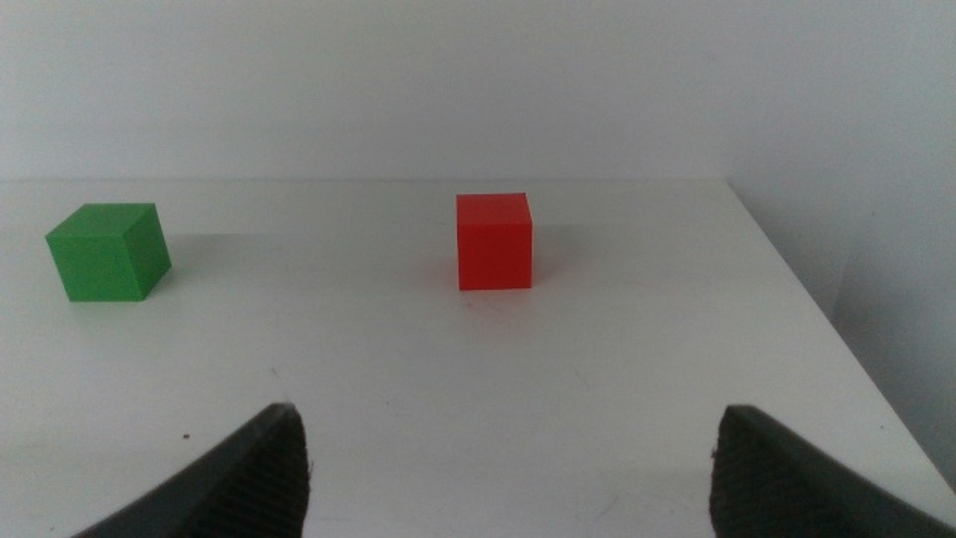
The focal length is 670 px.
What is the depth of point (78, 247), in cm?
44.0
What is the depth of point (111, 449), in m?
0.340
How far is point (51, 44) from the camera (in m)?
0.605
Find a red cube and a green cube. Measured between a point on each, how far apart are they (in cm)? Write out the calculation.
Red cube: pixel (496, 238), depth ≈ 44.3 cm
Green cube: pixel (109, 250), depth ≈ 44.2 cm
Gap across the image ≈ 25.2 cm
Depth gap = 44.3 − 44.2 = 0.1 cm
Distance = √(gap across the image² + depth gap²) = √(25.2² + 0.1²) = 25.2 cm
